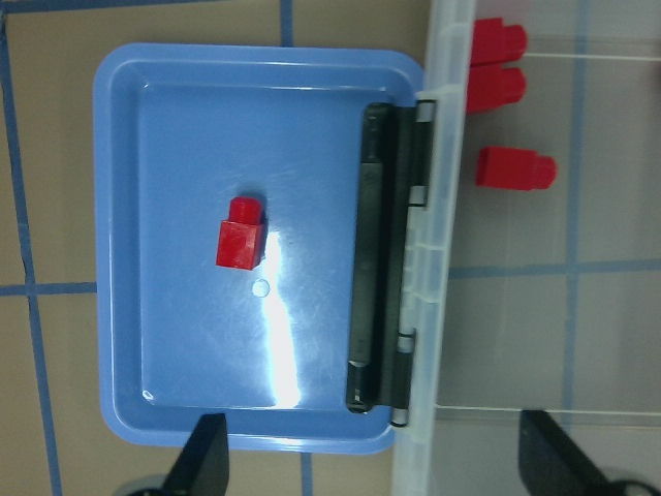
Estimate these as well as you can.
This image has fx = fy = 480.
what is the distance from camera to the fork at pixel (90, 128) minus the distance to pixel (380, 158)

I'd need a view that shows the fork, and this one doesn't.

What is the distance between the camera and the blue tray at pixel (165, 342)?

0.422 m

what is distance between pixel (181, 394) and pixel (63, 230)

0.175 m

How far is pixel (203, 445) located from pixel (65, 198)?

0.357 m

